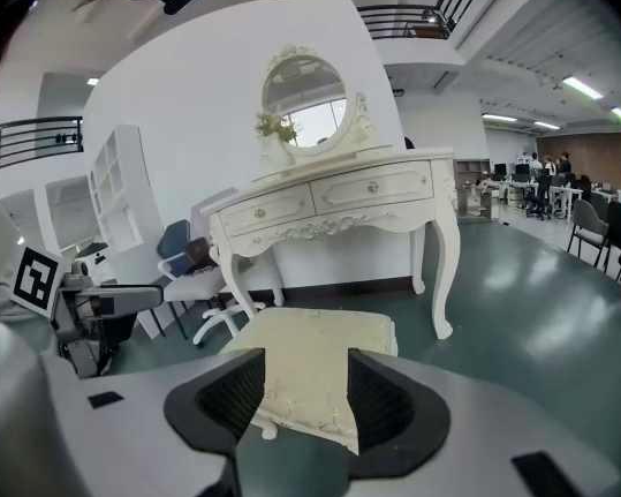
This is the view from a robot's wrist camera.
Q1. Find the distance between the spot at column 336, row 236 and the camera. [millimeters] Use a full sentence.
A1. The spot at column 336, row 236 has a depth from the camera of 1035mm.

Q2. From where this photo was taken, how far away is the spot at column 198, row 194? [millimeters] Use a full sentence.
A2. The z-distance from the camera to the spot at column 198, row 194 is 1134mm.

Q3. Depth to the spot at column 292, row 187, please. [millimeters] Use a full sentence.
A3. From the lens, the spot at column 292, row 187 is about 587mm away.

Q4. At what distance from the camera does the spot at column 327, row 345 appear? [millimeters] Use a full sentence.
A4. From the lens, the spot at column 327, row 345 is about 282mm away.

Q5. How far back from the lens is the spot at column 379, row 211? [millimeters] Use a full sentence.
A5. The distance between the lens and the spot at column 379, row 211 is 537mm.

